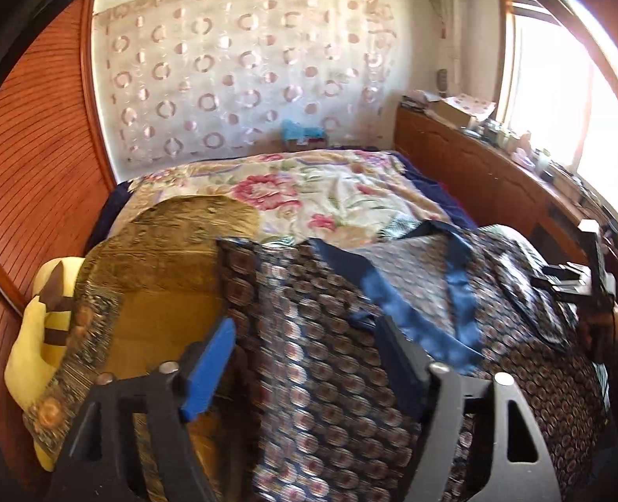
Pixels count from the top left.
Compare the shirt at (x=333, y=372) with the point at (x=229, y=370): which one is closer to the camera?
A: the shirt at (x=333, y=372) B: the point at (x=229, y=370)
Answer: B
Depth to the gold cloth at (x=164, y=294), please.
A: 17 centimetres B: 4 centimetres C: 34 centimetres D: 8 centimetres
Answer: A
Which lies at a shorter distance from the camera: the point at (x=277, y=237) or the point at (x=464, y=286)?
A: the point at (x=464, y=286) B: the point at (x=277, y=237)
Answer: A
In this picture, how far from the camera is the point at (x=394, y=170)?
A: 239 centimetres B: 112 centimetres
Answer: B
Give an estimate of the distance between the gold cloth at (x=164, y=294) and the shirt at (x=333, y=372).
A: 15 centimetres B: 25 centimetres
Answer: A
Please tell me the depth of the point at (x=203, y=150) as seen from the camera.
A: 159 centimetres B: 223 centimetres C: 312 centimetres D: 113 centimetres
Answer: A
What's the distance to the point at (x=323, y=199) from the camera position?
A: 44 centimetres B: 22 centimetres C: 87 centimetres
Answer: C
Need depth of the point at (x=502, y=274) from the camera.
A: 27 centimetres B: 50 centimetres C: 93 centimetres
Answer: A
